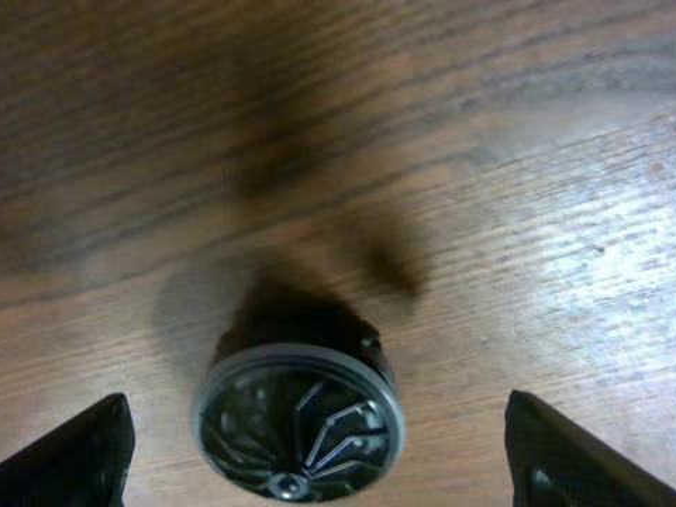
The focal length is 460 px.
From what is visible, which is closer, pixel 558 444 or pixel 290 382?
pixel 558 444

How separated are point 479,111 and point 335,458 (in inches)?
3.29

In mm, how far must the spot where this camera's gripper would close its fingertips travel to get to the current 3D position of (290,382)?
9

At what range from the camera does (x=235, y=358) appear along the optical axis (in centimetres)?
10.2

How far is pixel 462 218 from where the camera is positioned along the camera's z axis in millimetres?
108

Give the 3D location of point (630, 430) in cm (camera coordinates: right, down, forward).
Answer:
(8.5, 5.2, 13.9)

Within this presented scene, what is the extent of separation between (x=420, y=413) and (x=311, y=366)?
5.3 centimetres

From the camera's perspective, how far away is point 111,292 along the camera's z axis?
0.119 meters

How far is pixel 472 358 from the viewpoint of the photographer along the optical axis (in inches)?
5.00

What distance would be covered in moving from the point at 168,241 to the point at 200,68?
42 millimetres

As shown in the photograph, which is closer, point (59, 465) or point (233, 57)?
point (59, 465)

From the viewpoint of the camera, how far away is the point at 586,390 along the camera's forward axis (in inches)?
5.18

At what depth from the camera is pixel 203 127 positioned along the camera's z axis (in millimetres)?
98

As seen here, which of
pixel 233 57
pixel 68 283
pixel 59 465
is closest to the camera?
pixel 59 465

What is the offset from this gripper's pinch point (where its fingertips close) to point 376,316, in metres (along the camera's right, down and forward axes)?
(0.017, -0.018, 0.026)

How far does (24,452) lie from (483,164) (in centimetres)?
10.2

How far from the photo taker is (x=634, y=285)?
0.115m

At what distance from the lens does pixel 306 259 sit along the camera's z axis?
0.371 feet

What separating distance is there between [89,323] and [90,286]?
13 millimetres

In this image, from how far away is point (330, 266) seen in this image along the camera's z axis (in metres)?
0.114

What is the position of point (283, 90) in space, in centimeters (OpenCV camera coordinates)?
(-1.1, -3.4, 9.5)

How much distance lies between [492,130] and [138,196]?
81 millimetres

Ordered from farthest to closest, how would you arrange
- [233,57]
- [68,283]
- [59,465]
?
[68,283] > [233,57] > [59,465]

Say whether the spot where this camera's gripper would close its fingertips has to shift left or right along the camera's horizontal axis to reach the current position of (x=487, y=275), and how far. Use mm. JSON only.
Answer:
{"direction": "right", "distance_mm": 43}

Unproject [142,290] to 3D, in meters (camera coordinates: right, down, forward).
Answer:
(-0.052, 0.010, 0.118)

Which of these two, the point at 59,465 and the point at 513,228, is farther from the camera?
the point at 513,228

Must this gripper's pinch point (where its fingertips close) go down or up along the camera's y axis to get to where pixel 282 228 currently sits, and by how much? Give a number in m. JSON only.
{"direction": "up", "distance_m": 0.040}
